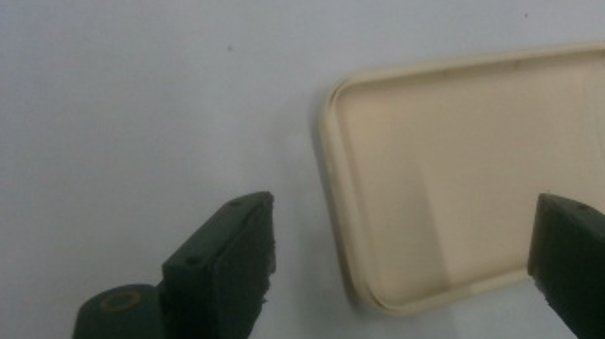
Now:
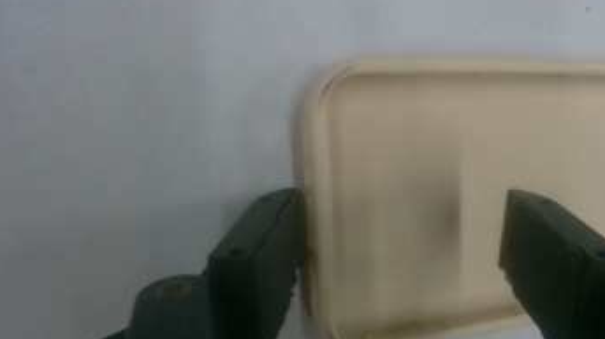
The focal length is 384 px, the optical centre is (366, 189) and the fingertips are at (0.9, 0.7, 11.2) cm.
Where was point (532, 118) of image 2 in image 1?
[503, 104]
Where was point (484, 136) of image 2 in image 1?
[466, 124]
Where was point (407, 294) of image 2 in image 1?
[436, 262]
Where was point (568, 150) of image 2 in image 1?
[543, 125]
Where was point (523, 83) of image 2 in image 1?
[487, 76]
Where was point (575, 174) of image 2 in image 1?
[556, 144]
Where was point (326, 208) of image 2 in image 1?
[351, 196]
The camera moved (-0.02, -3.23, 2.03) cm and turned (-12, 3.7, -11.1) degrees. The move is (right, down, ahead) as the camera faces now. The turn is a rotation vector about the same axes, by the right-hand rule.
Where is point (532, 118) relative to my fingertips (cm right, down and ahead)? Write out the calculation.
In image 1: (503, 104)
Lens distortion: small
With the camera's turn undone = (503, 104) rotated by (12, -3.7, 11.1) degrees = (506, 46)
Shift in y = 46 - 118 = -72 px
Pixels from centre = 46 - 189 = -143 px
Depth = (focal length * move down - pixels from centre * move ahead) / shift = (384 * (-3.23) - (-143) * 2.03) / (-72) = (-1240.32 - (-290.29)) / (-72) = -950.03 / (-72) = 13.2 cm
Right of the camera = (x - centre x) * depth / focal length = (532 - 366) * 13.2 / 384 = 5.7 cm
Down from the camera = (y - centre y) * depth / focal length = (118 - 189) * 13.2 / 384 = -2.4 cm
Offset = (right, down, depth) - fingertips = (5.7, -2.4, 13.2) - (0.9, 0.7, 11.2) = (4.8, -3.1, 2.0) cm
Would the fingertips close on that exact spot? no
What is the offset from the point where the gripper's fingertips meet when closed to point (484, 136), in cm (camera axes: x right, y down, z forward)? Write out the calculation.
In image 1: (466, 124)
Lens distortion: small
With the camera's turn undone = (466, 124) rotated by (12, -3.7, 11.1) degrees = (464, 59)
Shift in y = 59 - 136 = -77 px
Pixels from centre = 59 - 189 = -130 px
Depth = (focal length * move down - pixels from centre * move ahead) / shift = (384 * (-3.23) - (-130) * 2.03) / (-77) = (-1240.32 - (-263.9)) / (-77) = -976.42 / (-77) = 12.7 cm
Right of the camera = (x - centre x) * depth / focal length = (484 - 366) * 12.7 / 384 = 3.9 cm
Down from the camera = (y - centre y) * depth / focal length = (136 - 189) * 12.7 / 384 = -1.8 cm
Offset = (right, down, depth) - fingertips = (3.9, -1.8, 12.7) - (0.9, 0.7, 11.2) = (3.0, -2.5, 1.5) cm
Would the fingertips close on that exact spot? no
